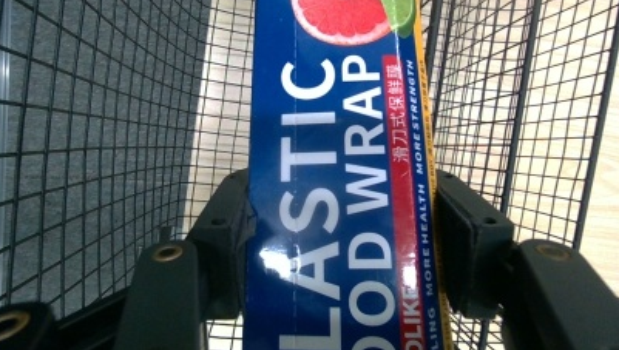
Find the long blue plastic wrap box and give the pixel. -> (340,178)
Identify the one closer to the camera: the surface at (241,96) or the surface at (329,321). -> The surface at (329,321)
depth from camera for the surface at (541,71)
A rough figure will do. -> Roughly 31 cm
